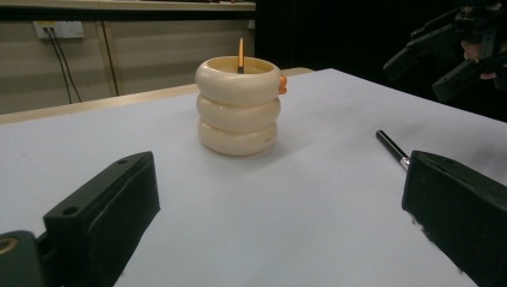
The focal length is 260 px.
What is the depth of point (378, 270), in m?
0.20
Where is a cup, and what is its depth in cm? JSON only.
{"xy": [238, 101], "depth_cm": 27.2}
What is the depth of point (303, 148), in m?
0.34
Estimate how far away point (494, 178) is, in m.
0.31
